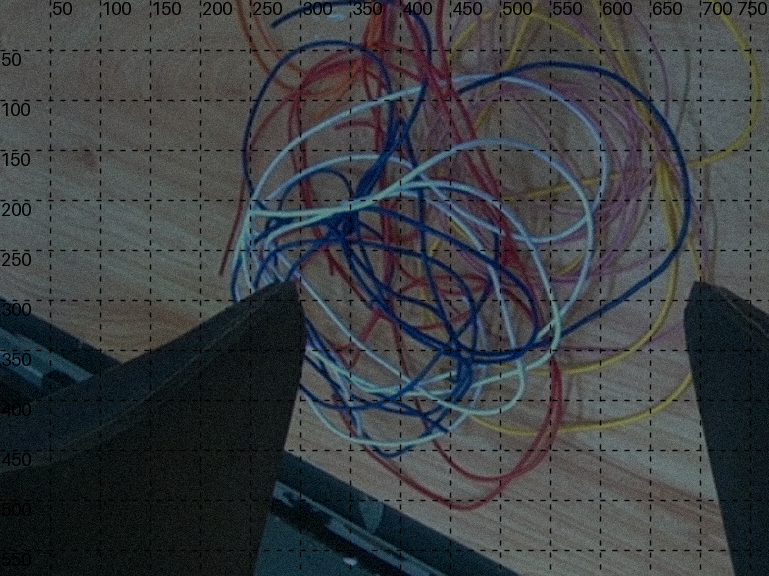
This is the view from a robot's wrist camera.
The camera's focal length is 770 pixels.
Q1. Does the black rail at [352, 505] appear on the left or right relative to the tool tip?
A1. left

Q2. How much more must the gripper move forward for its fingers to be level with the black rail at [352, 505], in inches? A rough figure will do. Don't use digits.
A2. two inches

